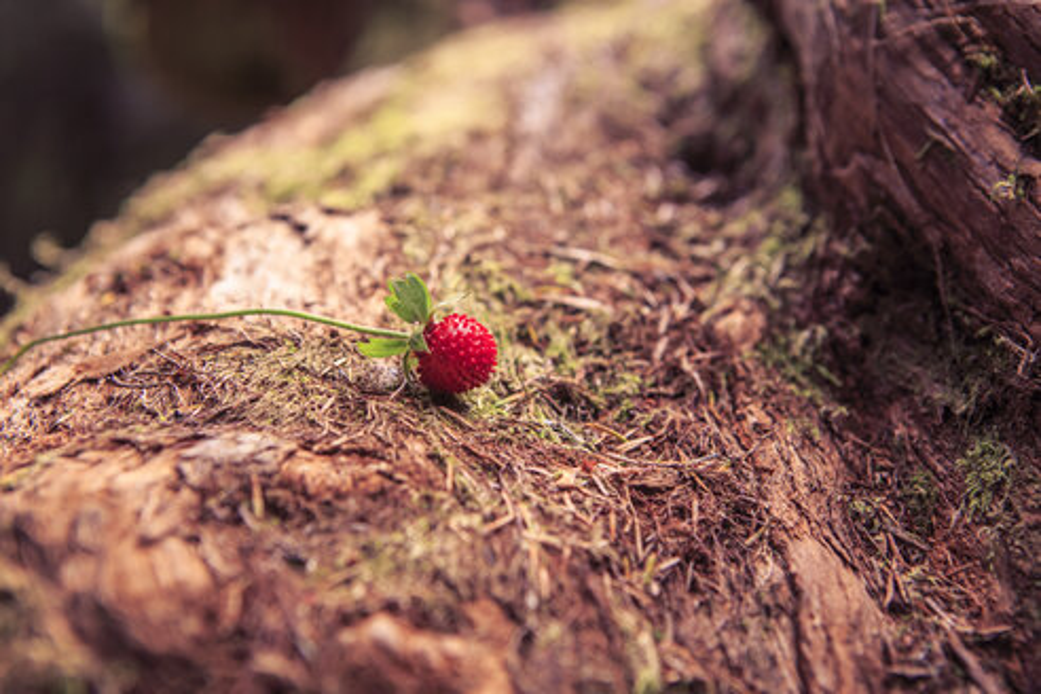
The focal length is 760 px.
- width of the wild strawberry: 1.2 cm
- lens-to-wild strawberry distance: 11.0 cm
